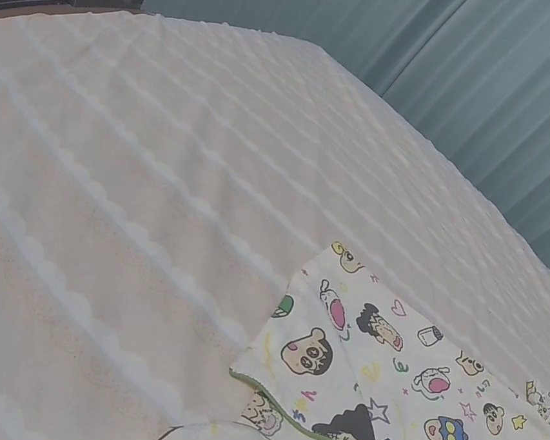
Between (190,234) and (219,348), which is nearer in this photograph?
(219,348)

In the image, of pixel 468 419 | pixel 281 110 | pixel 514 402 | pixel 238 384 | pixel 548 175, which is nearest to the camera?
pixel 238 384

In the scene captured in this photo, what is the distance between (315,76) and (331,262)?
735mm

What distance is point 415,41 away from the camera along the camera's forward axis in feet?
4.486

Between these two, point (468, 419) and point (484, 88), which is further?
point (484, 88)

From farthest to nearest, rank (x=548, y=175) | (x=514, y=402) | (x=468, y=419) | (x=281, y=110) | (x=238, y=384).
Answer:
1. (x=548, y=175)
2. (x=281, y=110)
3. (x=514, y=402)
4. (x=468, y=419)
5. (x=238, y=384)

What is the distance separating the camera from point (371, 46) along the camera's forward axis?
4.835 ft

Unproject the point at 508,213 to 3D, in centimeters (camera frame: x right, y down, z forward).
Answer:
(106.3, -8.9, 134.4)

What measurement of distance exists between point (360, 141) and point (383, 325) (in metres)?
0.497

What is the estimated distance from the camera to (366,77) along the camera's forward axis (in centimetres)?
152.7

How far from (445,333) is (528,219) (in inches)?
52.27

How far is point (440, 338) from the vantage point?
350 mm

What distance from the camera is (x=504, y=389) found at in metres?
0.320

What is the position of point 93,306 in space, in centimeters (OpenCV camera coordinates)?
(-12.7, 5.1, 22.5)

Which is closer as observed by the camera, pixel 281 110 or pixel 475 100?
pixel 281 110

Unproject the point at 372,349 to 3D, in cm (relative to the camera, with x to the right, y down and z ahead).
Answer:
(9.1, 12.3, 29.8)

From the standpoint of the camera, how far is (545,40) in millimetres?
1078

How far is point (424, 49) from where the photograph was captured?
1358mm

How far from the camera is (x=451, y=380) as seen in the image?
0.309 meters

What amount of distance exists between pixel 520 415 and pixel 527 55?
4.814ft

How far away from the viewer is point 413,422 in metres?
0.248

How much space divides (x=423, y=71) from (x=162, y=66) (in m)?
1.229

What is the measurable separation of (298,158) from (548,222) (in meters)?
1.406
